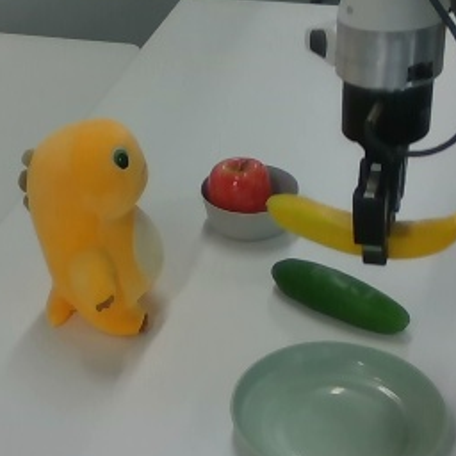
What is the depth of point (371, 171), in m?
0.929
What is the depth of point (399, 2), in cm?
84.7
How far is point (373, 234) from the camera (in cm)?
95.5
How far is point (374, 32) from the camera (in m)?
0.861
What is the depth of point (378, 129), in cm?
90.9
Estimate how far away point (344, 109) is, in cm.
93.0
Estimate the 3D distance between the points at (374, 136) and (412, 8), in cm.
11.3
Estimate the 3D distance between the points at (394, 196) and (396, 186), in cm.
1.0
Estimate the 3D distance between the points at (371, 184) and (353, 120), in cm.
5.6
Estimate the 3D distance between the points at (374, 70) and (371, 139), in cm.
6.5
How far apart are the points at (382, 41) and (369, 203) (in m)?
0.137
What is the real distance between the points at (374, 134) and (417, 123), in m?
0.036
